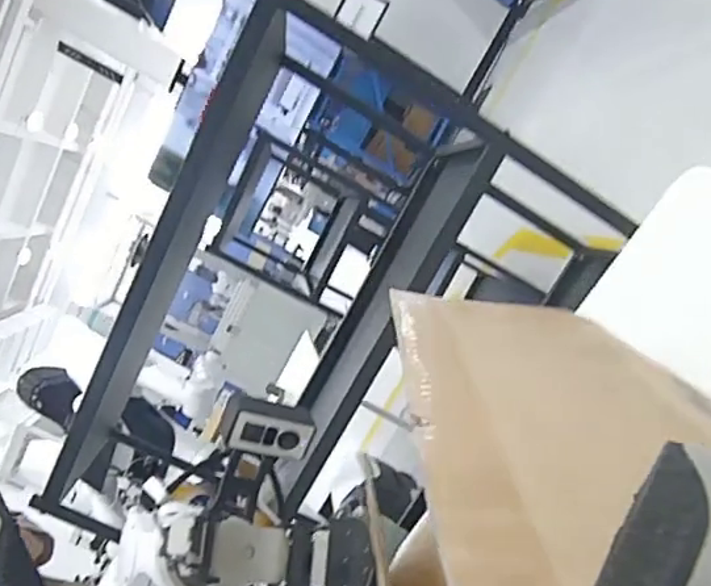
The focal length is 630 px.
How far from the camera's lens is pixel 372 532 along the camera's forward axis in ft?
1.247

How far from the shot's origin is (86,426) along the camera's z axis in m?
0.884

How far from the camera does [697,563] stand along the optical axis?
7.5 centimetres

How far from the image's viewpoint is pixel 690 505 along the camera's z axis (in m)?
0.084

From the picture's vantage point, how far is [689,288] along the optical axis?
571 mm

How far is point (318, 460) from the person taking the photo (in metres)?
0.952
